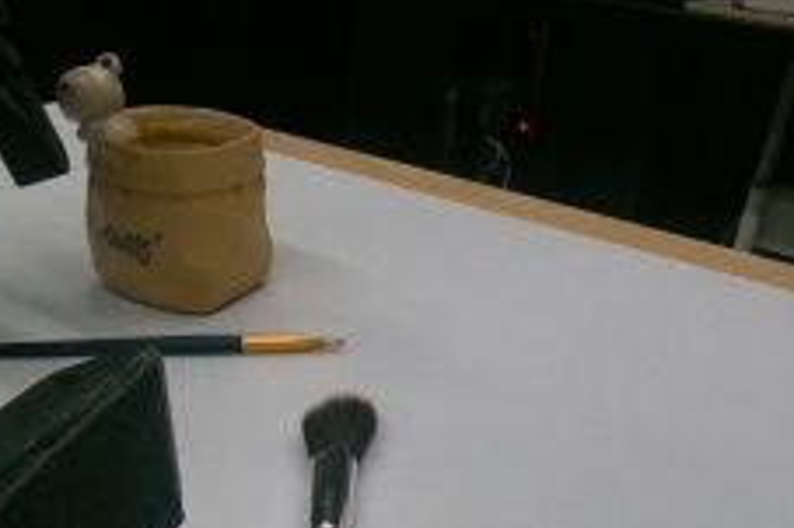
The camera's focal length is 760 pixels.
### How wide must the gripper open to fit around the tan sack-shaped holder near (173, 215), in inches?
That'd be about 3.0 inches.

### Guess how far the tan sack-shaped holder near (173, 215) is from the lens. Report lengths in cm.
It's 32.5 centimeters away.

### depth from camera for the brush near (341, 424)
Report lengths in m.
Estimated at 0.264 meters.

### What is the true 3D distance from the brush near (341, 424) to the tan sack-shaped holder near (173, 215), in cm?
Just about 13.4 centimeters.

